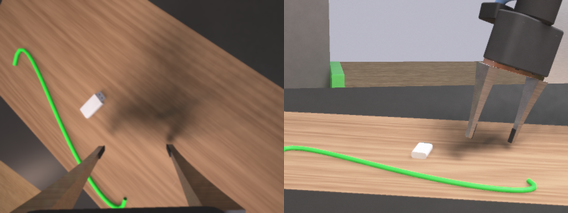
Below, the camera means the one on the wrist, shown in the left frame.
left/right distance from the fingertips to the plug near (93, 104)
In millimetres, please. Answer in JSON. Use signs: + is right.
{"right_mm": -63}
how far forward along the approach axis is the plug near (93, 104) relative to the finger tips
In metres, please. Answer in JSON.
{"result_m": 0.034}
